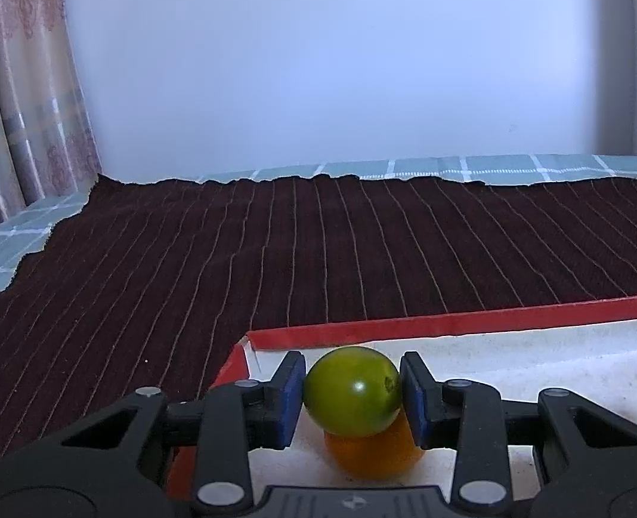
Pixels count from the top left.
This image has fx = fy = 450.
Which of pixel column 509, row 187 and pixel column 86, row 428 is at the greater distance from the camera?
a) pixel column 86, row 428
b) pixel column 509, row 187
b) pixel column 509, row 187
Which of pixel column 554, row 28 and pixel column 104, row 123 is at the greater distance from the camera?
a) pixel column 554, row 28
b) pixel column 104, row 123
b) pixel column 104, row 123
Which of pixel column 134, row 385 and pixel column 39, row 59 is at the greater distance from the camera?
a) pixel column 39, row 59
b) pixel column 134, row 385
a) pixel column 39, row 59
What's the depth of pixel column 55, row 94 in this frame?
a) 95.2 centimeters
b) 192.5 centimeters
a) 95.2 centimeters
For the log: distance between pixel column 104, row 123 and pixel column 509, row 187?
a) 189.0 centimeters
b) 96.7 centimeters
b) 96.7 centimeters
